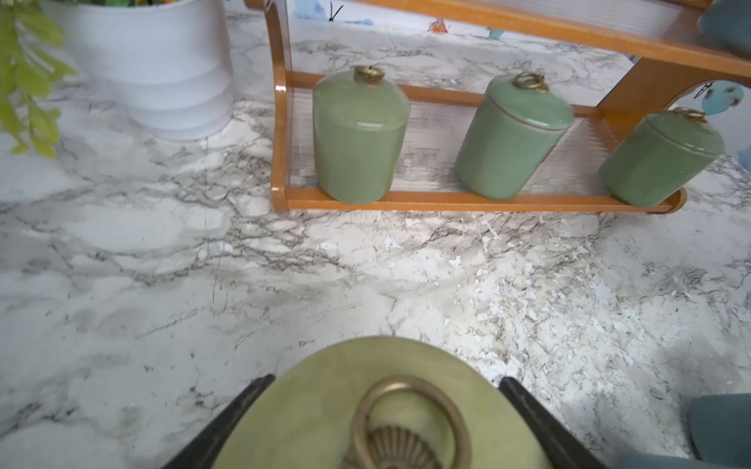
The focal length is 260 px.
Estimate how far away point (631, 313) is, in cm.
27.4
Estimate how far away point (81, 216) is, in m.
0.215
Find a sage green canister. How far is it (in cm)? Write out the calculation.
Location: (361, 106)
Edge pixels: (314, 135), (404, 134)
Size in the image = √((404 − 314)² + (135 − 134)²) = 90 px
Actual size ≈ 6.9 cm
Distance = focal length × actual size / size in the image = 260 × 6.9 / 90 = 19.9 cm
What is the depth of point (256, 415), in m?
0.060
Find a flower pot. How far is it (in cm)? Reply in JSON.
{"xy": [155, 52], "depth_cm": 19.0}
